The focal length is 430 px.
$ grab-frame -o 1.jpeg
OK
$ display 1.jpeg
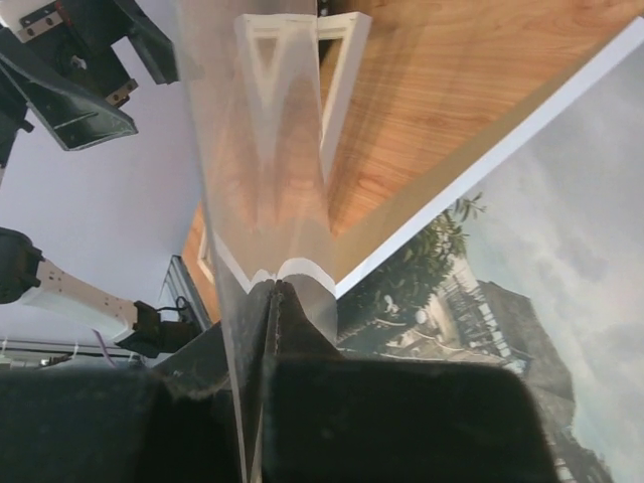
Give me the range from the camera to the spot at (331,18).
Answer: It's roughly 51.4 cm from the lens.
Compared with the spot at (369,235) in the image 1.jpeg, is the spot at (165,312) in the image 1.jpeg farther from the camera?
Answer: Yes.
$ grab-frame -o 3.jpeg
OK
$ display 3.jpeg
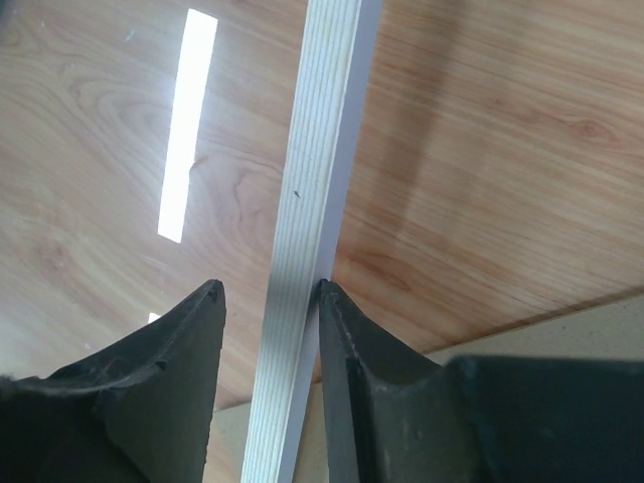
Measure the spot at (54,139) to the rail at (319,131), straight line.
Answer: 18.6 cm
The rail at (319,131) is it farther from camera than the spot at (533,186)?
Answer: No.
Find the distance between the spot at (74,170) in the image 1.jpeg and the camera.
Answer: I'd say 90.3 cm.
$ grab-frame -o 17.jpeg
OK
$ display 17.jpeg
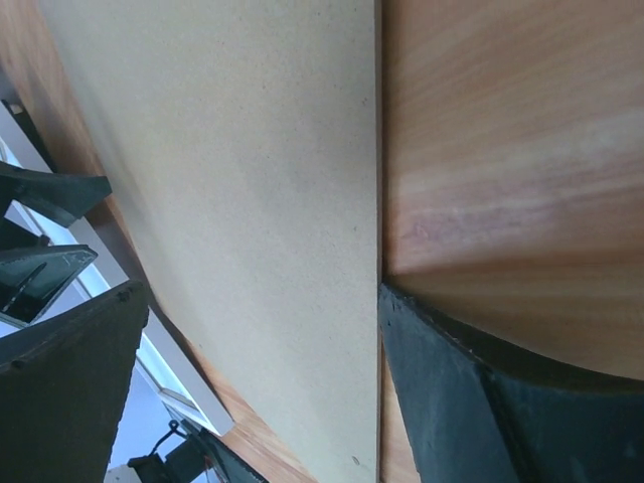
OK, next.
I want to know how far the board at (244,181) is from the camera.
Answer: Close to 18.8 cm.
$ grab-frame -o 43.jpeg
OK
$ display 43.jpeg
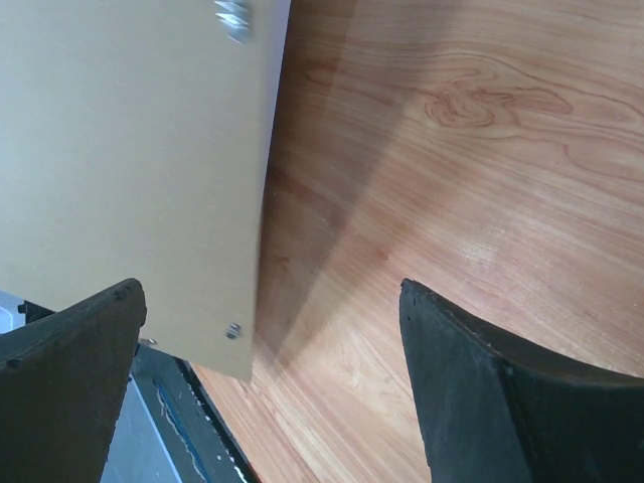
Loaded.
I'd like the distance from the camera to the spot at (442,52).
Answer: The depth is 26.2 cm.
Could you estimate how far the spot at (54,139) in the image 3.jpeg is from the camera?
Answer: 23.2 cm from the camera.
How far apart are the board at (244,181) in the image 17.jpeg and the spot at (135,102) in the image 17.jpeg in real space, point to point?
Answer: About 10.3 cm apart.
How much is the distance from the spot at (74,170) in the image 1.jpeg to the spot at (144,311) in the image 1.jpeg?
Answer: It's about 38.2 cm.
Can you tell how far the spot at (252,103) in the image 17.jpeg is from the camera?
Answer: It's 15.6 cm away.
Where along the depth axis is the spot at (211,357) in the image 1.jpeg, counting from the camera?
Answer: 8.0 cm from the camera.
